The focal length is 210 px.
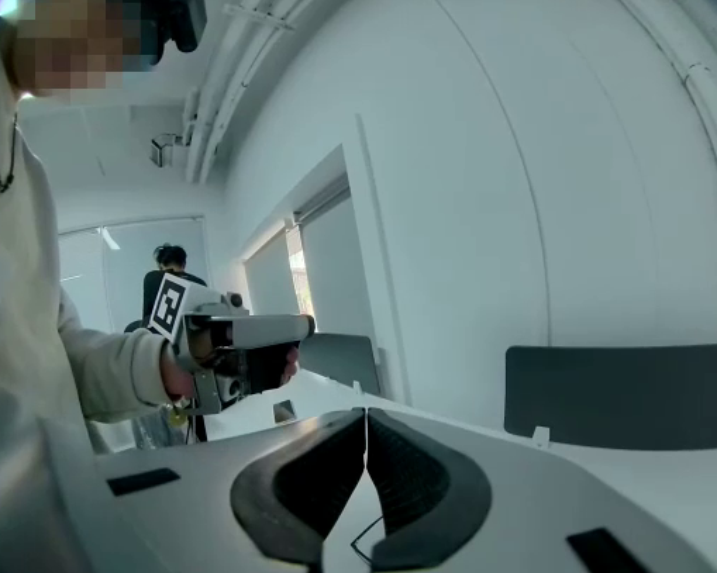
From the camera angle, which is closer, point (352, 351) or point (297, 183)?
point (352, 351)

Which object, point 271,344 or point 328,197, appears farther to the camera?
point 328,197

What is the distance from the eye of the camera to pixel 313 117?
937mm

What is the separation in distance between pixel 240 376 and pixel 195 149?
7.878ft

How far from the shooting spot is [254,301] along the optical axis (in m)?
2.212

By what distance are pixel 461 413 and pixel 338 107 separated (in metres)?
1.307

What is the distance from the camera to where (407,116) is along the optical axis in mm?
598

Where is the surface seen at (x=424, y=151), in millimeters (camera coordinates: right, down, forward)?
(200, -420, 581)

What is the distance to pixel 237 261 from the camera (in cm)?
224.8

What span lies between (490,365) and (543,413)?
0.656 ft

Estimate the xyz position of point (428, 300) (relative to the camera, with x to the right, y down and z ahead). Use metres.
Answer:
(0.217, 0.042, 0.631)

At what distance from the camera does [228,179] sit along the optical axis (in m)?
2.064

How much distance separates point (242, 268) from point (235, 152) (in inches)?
49.91

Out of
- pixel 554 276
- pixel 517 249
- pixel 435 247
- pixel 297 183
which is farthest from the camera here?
pixel 297 183

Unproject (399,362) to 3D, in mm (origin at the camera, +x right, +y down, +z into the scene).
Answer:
(145, 270, 713)

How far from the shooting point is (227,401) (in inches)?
7.81

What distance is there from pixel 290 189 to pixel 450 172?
89.5cm

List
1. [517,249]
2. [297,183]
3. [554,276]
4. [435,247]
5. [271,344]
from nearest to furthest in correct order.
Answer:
1. [271,344]
2. [554,276]
3. [517,249]
4. [435,247]
5. [297,183]

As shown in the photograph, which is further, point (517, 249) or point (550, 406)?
point (517, 249)

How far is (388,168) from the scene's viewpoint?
682 mm

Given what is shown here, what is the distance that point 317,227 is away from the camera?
128.4cm

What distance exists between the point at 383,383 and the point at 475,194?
0.705 m

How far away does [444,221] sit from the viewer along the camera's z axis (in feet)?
1.875
